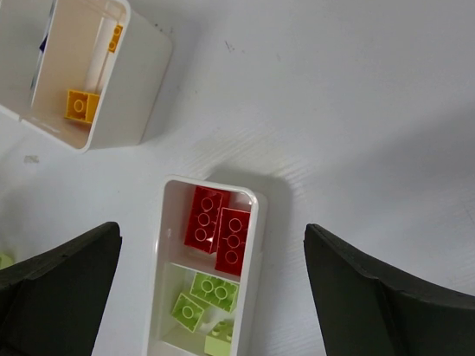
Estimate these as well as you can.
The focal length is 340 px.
Q1. How far is the smaller green brick located at (219, 339) laterally from where the fingertips are?
A1. 0.1 cm to the right, approximately.

Q2. What's the forward offset of the smaller green brick located at (219, 339) from the fingertips along the tool axis?
A2. 1.8 cm.

Q3. How far does the TCP still need to travel forward to reach the level of the sorted green brick located at (213, 289)?
A3. Around 6.0 cm to go.

